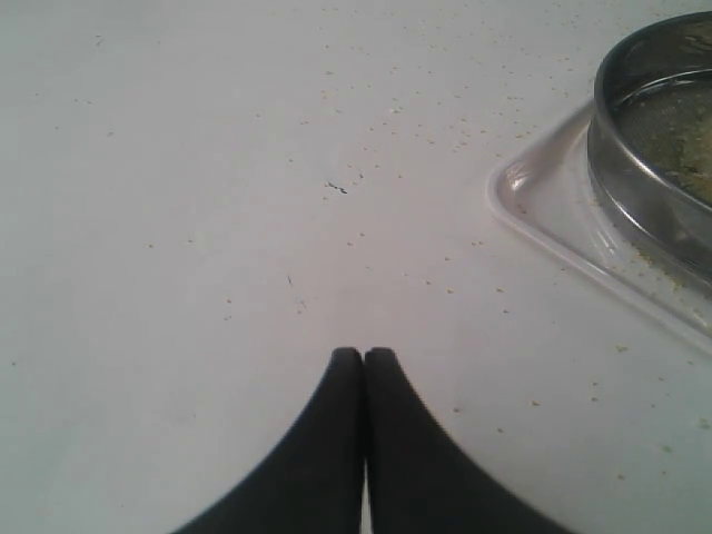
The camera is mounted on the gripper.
Operator: If the sieve at x=651, y=122 were dragged vertically to the bottom of the photo, would the bottom-left quarter contain it?
(A) yes
(B) no
Robot: B
Operator: If the photo were rotated a quarter turn counterclockwise, would the tray at x=540, y=194 end up nearer the bottom or top?
(A) top
(B) bottom
Robot: A
Operator: If the wrist turned the camera toward the tray at x=540, y=194, would it be turning right or left?
(A) left
(B) right
Robot: B
